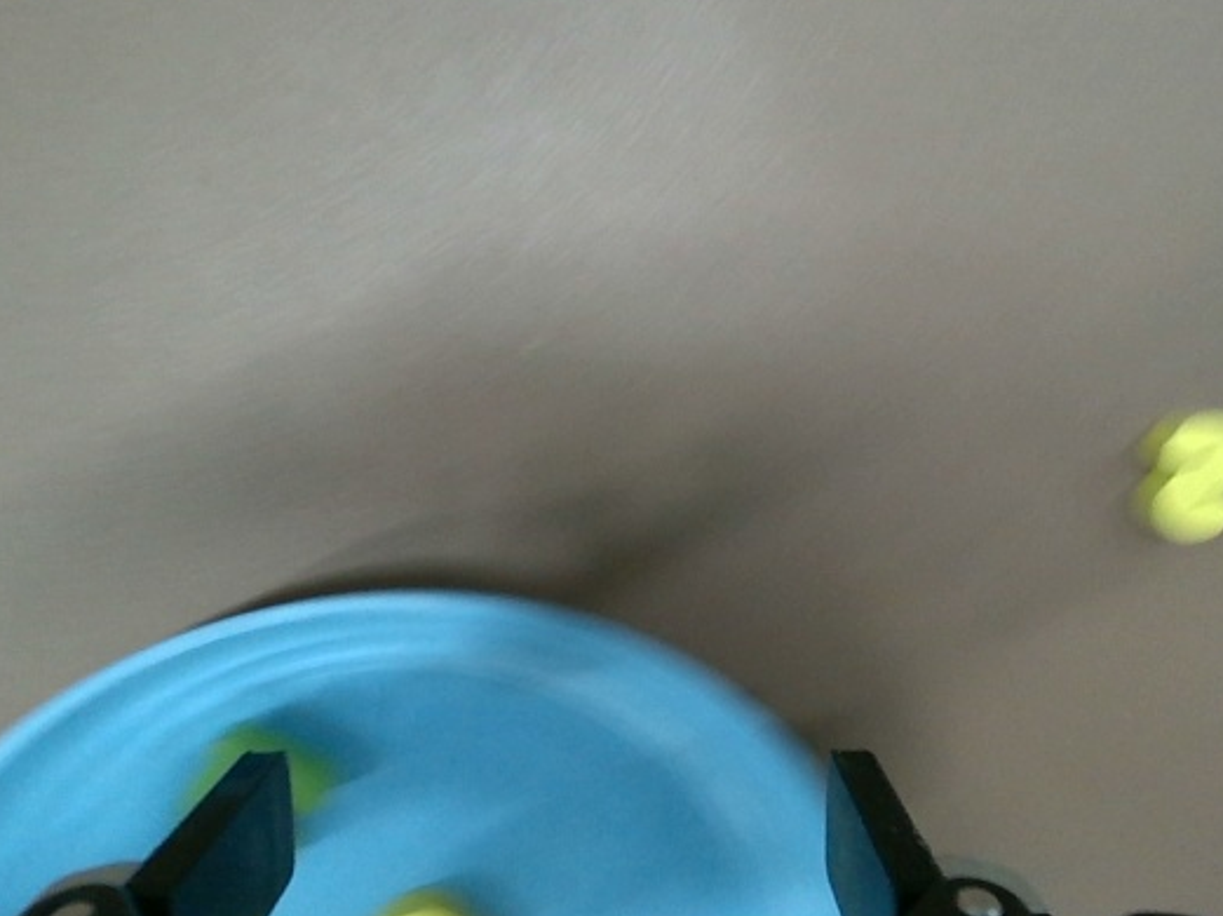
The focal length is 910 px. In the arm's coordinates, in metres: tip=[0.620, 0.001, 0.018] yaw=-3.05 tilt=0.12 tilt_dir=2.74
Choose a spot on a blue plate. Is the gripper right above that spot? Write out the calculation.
Blue plate: at (543, 766)
Where the gripper would land: (557, 717)
Gap right in the picture ~ -0.004 m
Gap up in the picture ~ -0.012 m
Picture right, in the arm's axes = (cos(yaw), sin(yaw)) = (cos(-3.05), sin(-3.05)) = (-0.996, -0.091)
Picture up, in the arm's axes = (-sin(yaw), cos(yaw)) = (0.091, -0.996)
Move = gap right * picture right + gap up * picture up = -0.004 * (-0.996, -0.091) + (-0.012) * (0.091, -0.996) = (0.003, 0.012) m
New position = tip + move = (0.620, 0.001) + (0.003, 0.012) = (0.623, 0.013) m
Length of the move = sqrt(0.003**2 + 0.012**2) = 0.012 m
Lined up (within 0.02 m)? 0.012 < 0.02, so yes
